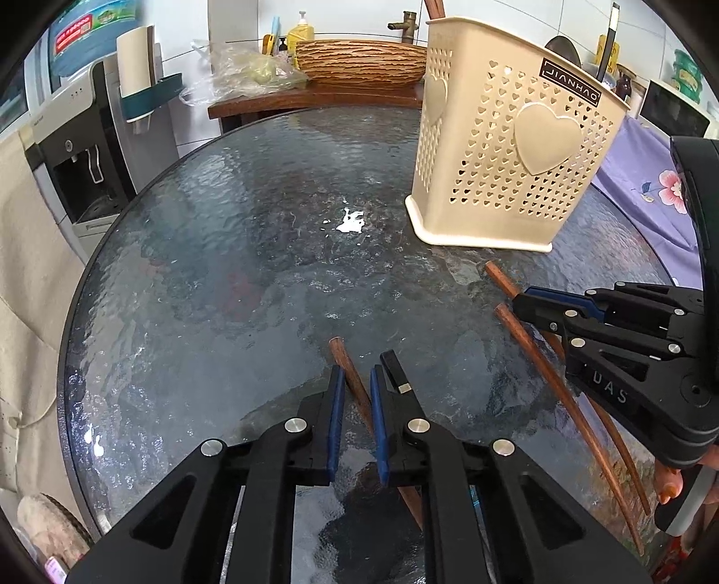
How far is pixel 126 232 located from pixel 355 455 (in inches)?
11.07

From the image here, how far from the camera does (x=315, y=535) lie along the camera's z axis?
0.285 ft

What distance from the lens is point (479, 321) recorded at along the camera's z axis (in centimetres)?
15.7

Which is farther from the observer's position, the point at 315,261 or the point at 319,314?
the point at 315,261

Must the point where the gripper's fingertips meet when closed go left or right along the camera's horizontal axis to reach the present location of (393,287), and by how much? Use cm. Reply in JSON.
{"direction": "right", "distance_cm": 2.1}

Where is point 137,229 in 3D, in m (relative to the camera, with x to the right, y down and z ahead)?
(-0.217, -0.071, 0.198)

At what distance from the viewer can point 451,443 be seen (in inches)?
2.62

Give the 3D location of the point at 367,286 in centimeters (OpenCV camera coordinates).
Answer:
(0.5, -1.0, 16.8)

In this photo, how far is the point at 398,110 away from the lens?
0.437 metres

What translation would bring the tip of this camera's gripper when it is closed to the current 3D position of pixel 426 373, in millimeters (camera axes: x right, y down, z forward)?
(35, 2, 6)

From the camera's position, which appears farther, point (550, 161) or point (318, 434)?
point (550, 161)

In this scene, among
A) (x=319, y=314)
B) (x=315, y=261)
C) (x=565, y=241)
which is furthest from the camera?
(x=565, y=241)

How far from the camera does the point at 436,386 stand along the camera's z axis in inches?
5.23

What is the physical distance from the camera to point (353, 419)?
0.121m

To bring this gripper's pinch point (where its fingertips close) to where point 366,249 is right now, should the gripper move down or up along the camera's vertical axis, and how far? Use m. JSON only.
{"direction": "up", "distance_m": 0.071}

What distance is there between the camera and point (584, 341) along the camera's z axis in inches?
3.29

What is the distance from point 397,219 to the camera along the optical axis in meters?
0.211

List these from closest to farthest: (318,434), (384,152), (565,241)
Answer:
(318,434), (565,241), (384,152)

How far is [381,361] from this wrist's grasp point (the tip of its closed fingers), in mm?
15

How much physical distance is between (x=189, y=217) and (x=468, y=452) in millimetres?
259

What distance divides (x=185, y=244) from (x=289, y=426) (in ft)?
0.595

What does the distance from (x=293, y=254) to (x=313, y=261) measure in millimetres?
16

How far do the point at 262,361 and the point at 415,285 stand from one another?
0.334 ft

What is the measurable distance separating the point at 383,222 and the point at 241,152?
0.743ft

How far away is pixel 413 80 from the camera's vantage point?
56.2 cm

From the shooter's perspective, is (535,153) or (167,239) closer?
(535,153)

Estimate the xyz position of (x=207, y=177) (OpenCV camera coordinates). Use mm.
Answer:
(-169, -138, 250)
